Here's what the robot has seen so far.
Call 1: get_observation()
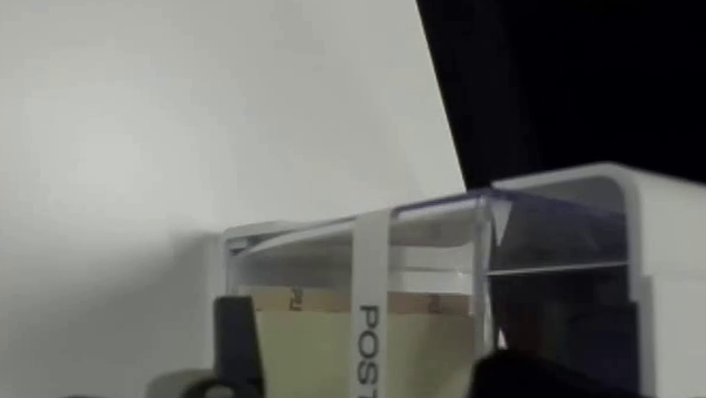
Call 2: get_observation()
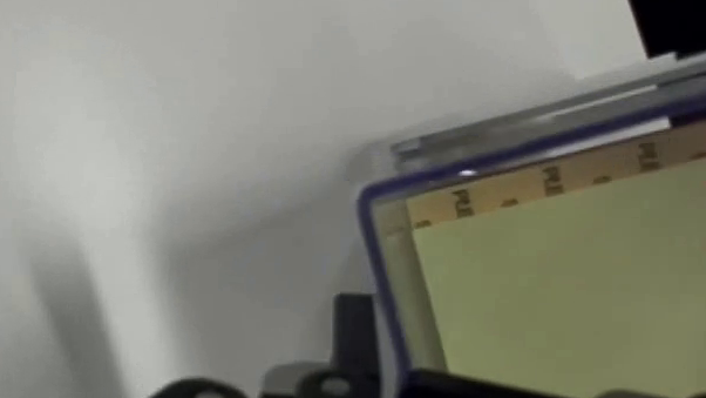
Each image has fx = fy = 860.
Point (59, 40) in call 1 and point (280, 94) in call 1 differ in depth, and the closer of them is point (59, 40) in call 1.
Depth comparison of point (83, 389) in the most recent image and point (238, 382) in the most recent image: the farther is point (238, 382) in the most recent image.
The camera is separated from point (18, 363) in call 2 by 17cm.
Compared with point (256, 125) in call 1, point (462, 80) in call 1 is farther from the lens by 129cm.
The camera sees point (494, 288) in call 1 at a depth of 17cm.
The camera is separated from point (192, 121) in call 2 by 21cm.
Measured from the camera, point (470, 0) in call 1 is 159cm away.
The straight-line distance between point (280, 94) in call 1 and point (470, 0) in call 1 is 136cm.
